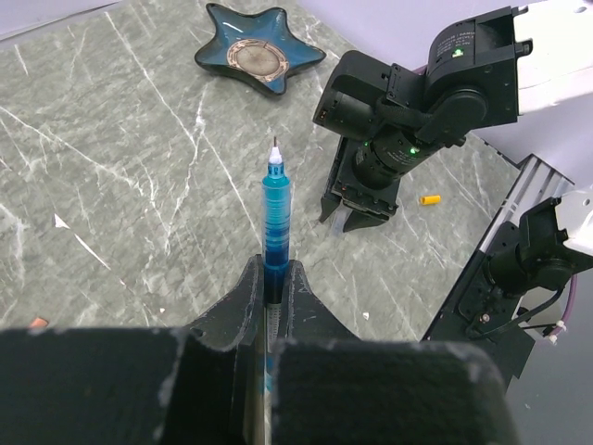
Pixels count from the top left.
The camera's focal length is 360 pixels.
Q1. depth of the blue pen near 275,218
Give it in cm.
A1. Roughly 12.0 cm from the viewpoint.

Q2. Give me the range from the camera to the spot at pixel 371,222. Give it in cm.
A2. 44.9 cm.

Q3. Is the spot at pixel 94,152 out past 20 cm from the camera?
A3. yes

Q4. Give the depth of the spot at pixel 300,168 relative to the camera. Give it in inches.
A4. About 21.3 in from the camera.

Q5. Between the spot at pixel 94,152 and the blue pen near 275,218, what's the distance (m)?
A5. That's roughly 0.449 m.

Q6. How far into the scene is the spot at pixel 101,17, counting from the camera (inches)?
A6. Maybe 23.3 in.

